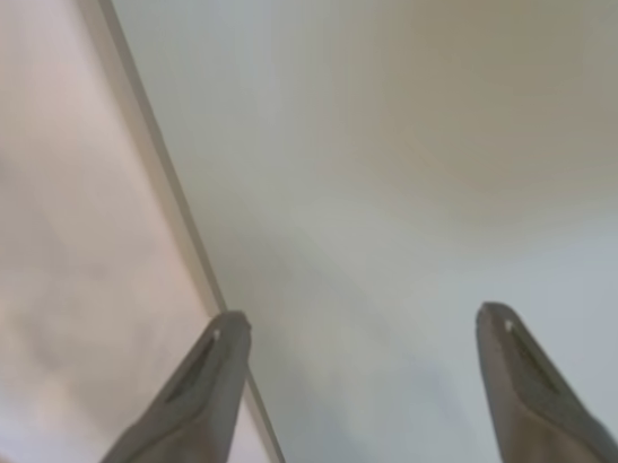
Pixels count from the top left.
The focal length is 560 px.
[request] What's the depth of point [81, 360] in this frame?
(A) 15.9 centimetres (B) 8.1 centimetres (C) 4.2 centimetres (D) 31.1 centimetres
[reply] (D) 31.1 centimetres
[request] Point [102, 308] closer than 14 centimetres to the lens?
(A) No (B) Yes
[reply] (A) No
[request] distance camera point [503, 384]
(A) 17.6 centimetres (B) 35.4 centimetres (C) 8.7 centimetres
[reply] (C) 8.7 centimetres
